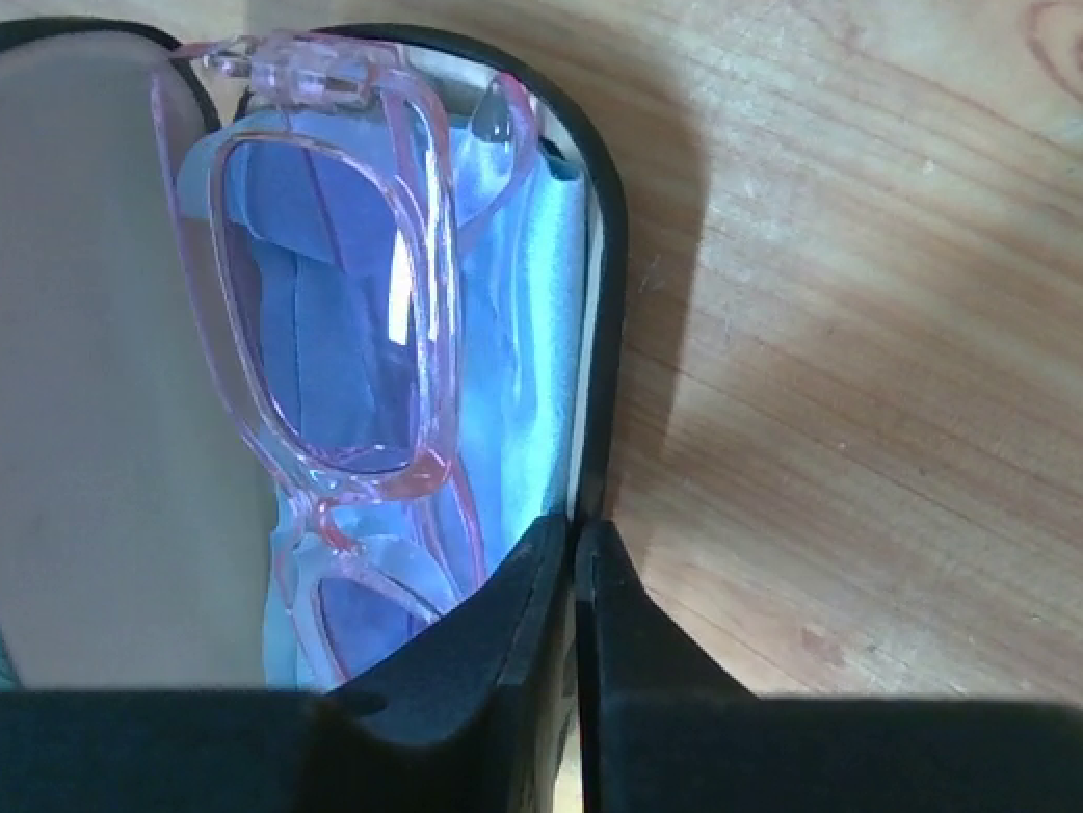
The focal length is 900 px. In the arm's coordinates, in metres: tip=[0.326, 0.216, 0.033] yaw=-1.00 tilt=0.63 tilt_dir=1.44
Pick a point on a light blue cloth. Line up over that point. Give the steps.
Light blue cloth: pixel (522, 269)
Going straight down, the gripper lands at: (608, 505)
Gap right in the image ≈ -0.003 m
Gap up in the image ≈ 0.047 m
Image right, in the arm's axes = (cos(yaw), sin(yaw)) = (cos(-1.00), sin(-1.00)) = (0.540, -0.841)
Image up, in the arm's axes = (-sin(yaw), cos(yaw)) = (0.841, 0.540)
Move = gap right × image right + gap up × image up = -0.003 × (0.540, -0.841) + 0.047 × (0.841, 0.540) = (0.038, 0.028) m
Goal = tip + move = (0.326, 0.216) + (0.038, 0.028) = (0.364, 0.244) m
Distance to move = √(0.038² + 0.028²) = 0.047 m
Lined up before the move (within 0.02 m)? 0.047 ≥ 0.02, so no
